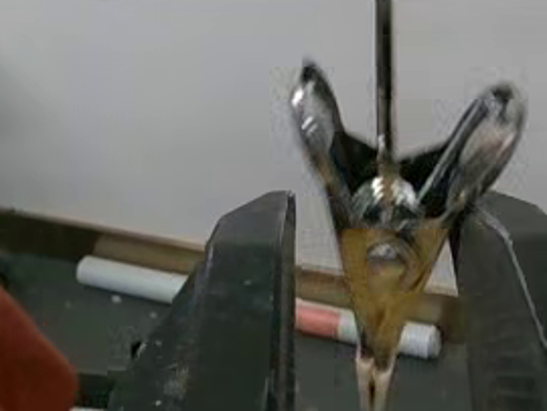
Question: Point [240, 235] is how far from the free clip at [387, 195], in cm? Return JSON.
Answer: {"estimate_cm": 2.6}

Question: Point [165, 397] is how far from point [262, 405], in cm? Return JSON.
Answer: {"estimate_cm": 0.8}

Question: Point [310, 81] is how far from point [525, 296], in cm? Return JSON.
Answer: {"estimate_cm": 5.2}

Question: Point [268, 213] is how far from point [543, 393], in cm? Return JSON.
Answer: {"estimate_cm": 3.7}

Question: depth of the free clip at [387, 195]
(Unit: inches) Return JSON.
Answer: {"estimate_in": 4.1}

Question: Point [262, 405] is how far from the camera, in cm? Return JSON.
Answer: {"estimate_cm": 6.7}

